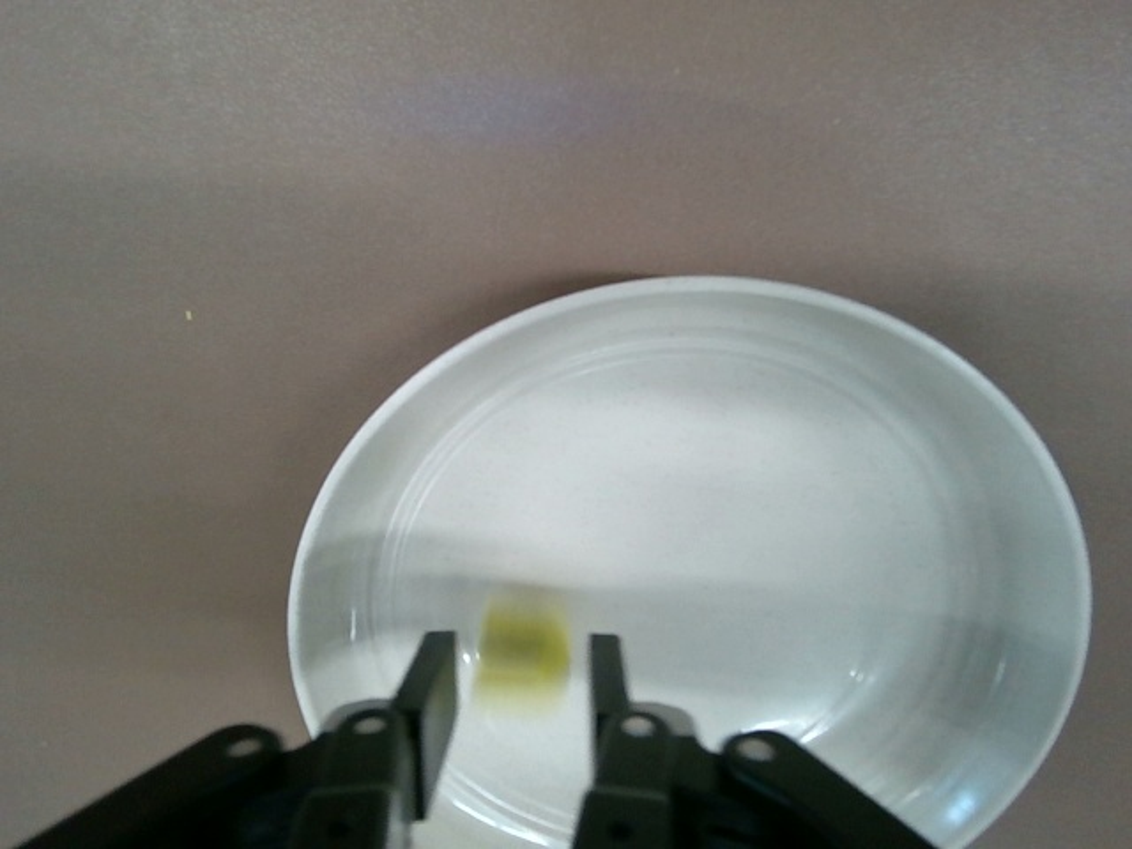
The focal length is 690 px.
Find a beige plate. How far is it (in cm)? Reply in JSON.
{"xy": [763, 478], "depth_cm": 17.6}
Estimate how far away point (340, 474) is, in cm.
15.6
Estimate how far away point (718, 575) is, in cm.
18.5
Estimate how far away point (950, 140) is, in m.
0.15
